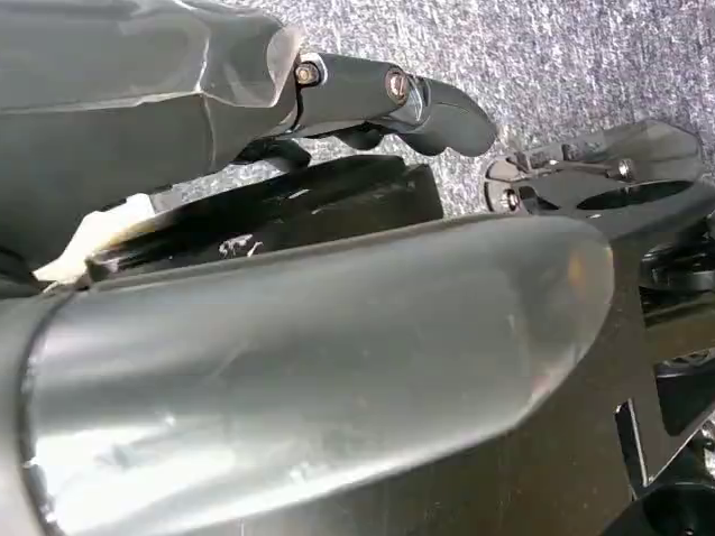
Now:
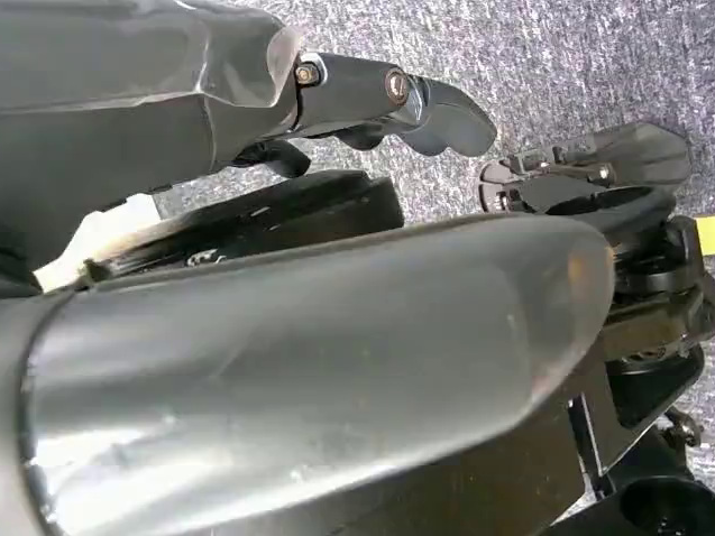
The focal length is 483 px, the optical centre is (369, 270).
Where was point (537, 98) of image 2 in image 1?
[545, 94]
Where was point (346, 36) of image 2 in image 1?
[350, 29]
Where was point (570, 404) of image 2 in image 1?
[617, 410]
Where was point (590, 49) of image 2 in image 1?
[602, 46]
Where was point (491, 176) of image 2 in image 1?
[497, 174]
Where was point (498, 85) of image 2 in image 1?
[506, 81]
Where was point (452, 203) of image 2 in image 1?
[456, 201]
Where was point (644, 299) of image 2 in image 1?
[688, 299]
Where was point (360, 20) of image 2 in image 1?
[365, 13]
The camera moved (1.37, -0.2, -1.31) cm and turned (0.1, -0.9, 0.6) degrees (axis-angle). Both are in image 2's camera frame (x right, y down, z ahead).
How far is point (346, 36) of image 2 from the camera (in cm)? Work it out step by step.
In image 1: (350, 29)
Lens distortion: small
With the camera's turn undone = (350, 29) rotated by (-0.1, 0.9, -0.6) degrees = (355, 30)
Shift in x = 355 - 346 = 9 px, too small to triangulate
Depth by eye: about 71.3 cm
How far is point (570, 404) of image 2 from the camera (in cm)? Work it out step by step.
In image 1: (617, 410)
Lens distortion: small
With the camera's turn undone = (617, 410) rotated by (-0.1, 0.9, -0.6) degrees = (628, 409)
Shift in x = 628 - 570 = 58 px
Pixels from centre = 628 - 369 = 259 px
Depth = (focal length * move right - pixels from centre * move ahead) / shift = (483 * 1.37 - 259 * (-1.31)) / 58 = (661.71 - (-339.29)) / 58 = 1001 / 58 = 17.3 cm
